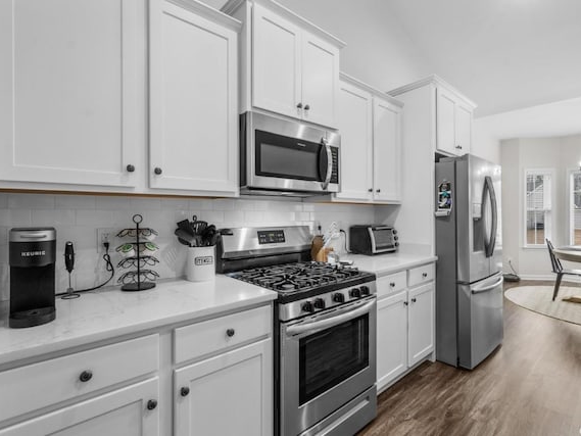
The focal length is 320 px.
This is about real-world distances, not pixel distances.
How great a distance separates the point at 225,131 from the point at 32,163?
0.90m

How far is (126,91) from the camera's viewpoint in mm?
1444

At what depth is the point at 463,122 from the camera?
11.2 ft

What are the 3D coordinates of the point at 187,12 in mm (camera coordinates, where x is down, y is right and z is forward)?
(-1064, -535, 1637)

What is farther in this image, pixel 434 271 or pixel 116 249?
pixel 434 271

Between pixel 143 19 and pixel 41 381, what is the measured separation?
1.53 m

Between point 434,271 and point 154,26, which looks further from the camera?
point 434,271

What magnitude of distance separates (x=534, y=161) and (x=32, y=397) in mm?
8324

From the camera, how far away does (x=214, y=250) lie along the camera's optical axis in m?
2.00

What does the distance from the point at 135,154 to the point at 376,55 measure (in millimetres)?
2916

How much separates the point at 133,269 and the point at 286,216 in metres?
1.19

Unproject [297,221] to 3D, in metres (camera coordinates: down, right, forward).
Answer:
(0.03, 0.06, 2.63)

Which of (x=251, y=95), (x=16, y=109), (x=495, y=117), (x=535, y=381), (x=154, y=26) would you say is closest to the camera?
(x=16, y=109)

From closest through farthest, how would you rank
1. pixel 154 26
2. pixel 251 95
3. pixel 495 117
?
pixel 154 26 → pixel 251 95 → pixel 495 117

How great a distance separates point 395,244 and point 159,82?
8.30 feet

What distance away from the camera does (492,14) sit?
322 centimetres

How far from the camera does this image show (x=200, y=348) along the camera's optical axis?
4.29 feet

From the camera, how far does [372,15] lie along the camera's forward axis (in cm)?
330

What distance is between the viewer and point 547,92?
3972 millimetres

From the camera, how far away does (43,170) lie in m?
1.25

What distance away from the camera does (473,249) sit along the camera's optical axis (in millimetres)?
2824

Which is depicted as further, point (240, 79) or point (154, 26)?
point (240, 79)

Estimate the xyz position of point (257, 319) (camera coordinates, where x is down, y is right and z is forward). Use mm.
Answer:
(481, -156, 1501)
